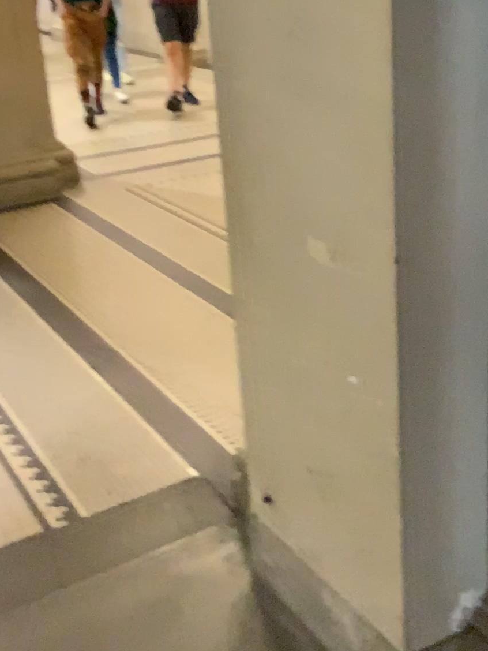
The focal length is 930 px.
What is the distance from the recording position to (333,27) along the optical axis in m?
1.40

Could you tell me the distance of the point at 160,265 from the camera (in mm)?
4348

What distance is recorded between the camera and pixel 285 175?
5.37 feet

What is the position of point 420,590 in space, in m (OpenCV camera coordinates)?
(0.32, 0.48, 1.71)

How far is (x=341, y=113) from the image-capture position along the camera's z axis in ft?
4.73

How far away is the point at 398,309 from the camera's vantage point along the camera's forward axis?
1.47 m

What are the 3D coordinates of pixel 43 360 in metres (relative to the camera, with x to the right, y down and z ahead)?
(-0.73, 0.13, 3.46)

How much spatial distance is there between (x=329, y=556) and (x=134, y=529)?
0.77 m

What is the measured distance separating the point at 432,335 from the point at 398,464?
0.77ft

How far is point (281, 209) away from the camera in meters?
1.68

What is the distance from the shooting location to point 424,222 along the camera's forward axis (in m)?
1.44

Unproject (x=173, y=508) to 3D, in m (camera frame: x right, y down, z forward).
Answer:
(-0.19, 0.49, 2.56)

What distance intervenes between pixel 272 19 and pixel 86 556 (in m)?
1.47

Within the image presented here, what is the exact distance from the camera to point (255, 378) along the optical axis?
1958mm

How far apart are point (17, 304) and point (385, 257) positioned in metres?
2.82

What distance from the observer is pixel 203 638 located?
2.12 metres
